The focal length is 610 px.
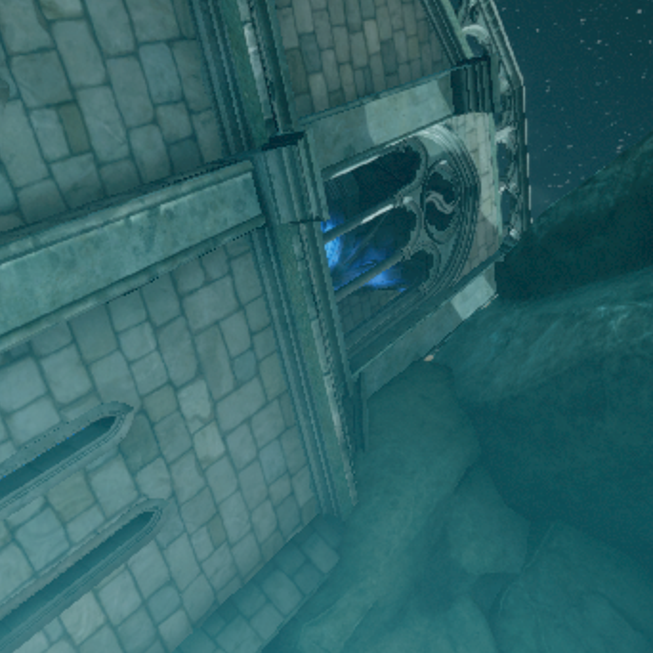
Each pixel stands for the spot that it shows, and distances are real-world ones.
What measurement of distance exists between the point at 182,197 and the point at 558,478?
5.08m

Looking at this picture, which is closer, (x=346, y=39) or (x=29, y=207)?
(x=29, y=207)

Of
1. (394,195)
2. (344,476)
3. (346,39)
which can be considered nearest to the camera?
(344,476)

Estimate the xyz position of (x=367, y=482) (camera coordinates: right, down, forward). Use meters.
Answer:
(0.46, 1.88, 7.20)

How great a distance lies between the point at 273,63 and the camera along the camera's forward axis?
21.9 ft

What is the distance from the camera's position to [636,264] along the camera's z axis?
24.6ft

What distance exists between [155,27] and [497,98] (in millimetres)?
6130

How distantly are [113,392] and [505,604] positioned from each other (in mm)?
4822

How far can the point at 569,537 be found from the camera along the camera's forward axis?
716 cm

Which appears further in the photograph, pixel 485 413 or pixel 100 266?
pixel 485 413

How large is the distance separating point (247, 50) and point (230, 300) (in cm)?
209

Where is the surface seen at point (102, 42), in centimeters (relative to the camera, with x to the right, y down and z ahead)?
(-163, -202, 447)

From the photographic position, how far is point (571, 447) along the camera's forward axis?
6.73 m

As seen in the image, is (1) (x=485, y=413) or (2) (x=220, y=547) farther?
(1) (x=485, y=413)

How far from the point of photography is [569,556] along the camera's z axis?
7071 millimetres

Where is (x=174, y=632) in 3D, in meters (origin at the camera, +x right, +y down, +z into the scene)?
(-1.41, 2.84, 5.30)

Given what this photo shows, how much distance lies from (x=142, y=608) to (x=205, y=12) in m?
4.99

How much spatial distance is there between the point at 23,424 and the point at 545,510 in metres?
5.86

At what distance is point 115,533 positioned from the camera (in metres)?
5.01

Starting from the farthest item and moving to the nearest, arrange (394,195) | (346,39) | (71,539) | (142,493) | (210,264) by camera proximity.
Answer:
(394,195)
(346,39)
(210,264)
(142,493)
(71,539)

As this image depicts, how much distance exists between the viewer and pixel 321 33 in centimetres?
785

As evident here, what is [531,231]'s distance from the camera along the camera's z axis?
895 cm

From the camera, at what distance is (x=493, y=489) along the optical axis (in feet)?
25.2
